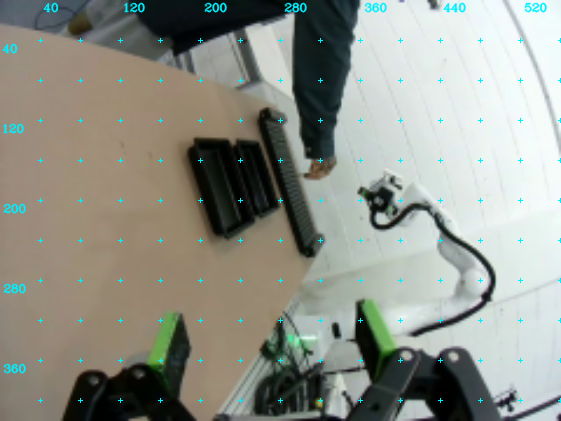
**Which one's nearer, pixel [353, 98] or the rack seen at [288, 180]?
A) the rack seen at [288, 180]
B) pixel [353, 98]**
A)

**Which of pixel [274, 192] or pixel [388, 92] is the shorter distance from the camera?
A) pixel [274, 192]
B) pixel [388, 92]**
A)

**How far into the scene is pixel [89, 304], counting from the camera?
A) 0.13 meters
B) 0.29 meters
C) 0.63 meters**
B)

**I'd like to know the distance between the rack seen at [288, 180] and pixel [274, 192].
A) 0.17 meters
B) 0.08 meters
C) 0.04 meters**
A)

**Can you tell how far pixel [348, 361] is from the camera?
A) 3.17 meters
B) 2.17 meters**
B)

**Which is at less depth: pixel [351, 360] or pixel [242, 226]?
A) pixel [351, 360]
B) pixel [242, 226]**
B)

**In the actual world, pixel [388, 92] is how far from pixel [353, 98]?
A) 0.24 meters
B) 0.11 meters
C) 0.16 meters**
A)

